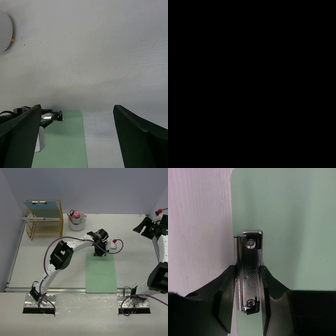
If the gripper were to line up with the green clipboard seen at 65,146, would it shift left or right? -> Easy: left.
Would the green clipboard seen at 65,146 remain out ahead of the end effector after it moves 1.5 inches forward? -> Yes.
